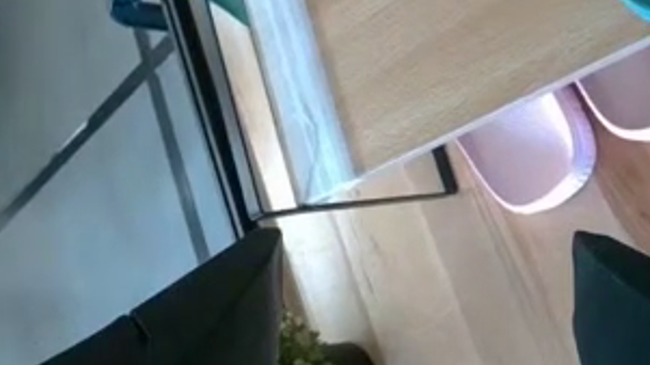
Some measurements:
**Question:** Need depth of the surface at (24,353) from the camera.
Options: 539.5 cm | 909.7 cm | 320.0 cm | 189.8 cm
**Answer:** 320.0 cm

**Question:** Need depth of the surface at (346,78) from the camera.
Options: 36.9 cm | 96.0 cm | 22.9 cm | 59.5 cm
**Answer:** 36.9 cm

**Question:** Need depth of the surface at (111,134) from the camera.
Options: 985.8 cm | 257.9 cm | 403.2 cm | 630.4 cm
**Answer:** 257.9 cm

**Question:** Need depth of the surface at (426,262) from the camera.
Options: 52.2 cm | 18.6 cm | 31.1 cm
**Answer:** 52.2 cm

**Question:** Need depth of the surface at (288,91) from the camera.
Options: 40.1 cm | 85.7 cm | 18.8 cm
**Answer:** 40.1 cm

